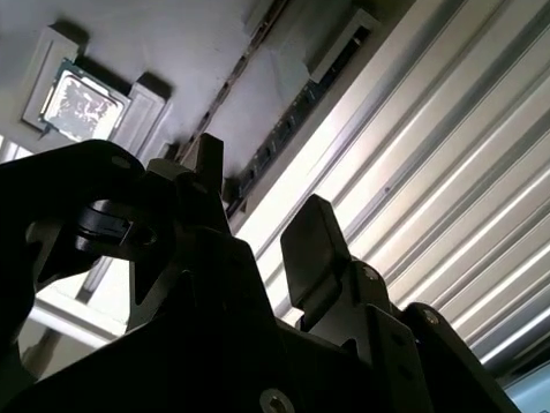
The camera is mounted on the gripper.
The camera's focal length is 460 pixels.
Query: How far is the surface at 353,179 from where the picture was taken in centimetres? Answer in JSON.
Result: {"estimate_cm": 26}
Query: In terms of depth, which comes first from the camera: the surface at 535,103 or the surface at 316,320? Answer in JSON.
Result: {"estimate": "surface at 316,320"}
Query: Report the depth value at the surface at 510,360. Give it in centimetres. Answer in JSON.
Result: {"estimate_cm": 33}
